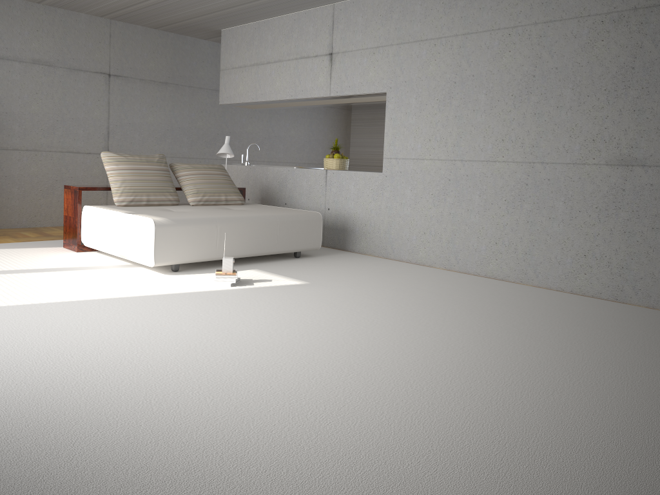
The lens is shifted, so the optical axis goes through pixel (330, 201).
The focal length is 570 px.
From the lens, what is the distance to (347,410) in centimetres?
250

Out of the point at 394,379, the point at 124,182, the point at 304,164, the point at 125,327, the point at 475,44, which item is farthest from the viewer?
the point at 304,164

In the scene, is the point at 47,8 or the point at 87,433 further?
the point at 47,8

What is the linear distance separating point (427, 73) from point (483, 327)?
3.30 meters

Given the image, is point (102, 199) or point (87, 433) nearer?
point (87, 433)

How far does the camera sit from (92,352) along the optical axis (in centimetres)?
309

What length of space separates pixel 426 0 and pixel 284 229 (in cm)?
298

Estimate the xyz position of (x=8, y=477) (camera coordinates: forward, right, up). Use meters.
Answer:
(1.87, -1.06, -0.91)

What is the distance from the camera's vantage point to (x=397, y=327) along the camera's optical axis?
3.85 m

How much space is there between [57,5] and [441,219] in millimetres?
6129

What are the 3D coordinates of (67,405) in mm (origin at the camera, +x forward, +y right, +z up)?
(2436, -1123, -869)

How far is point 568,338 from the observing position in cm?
378

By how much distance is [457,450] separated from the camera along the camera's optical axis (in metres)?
2.19

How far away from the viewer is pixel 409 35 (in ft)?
21.2

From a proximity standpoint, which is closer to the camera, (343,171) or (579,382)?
(579,382)

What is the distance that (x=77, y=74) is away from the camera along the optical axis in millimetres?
8405

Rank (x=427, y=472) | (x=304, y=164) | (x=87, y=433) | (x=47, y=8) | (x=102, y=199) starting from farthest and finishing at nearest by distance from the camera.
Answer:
(x=304, y=164)
(x=102, y=199)
(x=47, y=8)
(x=87, y=433)
(x=427, y=472)

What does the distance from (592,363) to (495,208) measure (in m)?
2.63

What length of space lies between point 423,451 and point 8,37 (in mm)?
7952

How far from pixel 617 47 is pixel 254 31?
5188 mm

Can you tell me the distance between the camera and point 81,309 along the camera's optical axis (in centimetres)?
396

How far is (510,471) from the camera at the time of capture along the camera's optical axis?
205cm

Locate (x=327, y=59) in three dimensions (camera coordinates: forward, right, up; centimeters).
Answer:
(740, -3, 185)
